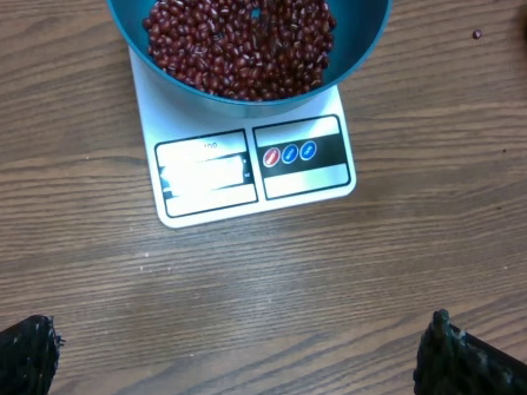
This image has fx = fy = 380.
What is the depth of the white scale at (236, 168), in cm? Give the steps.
Actual size ≈ 15.1 cm
Opposite edges: (145, 140), (342, 106)
Size in pixels = √((342 - 145)² + (140 - 106)²) = 200 px
Depth = focal length × actual size / size in pixels = 380 × 15.1 / 200 = 28.7 cm
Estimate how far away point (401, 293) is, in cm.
30.0
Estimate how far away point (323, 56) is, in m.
0.268
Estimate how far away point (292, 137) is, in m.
0.291
